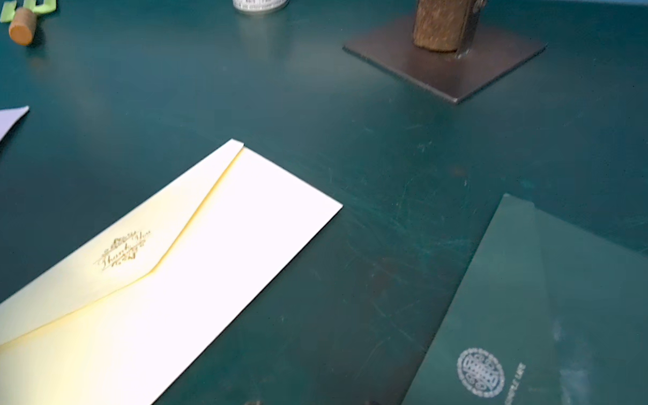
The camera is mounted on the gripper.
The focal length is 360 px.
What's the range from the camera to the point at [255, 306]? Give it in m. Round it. 0.20 meters
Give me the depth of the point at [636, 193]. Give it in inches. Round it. 10 inches
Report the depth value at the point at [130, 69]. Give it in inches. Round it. 15 inches
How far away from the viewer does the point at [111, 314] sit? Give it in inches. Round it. 7 inches
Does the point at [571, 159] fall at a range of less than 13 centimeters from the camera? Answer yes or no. no
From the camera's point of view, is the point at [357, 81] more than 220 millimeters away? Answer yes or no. yes
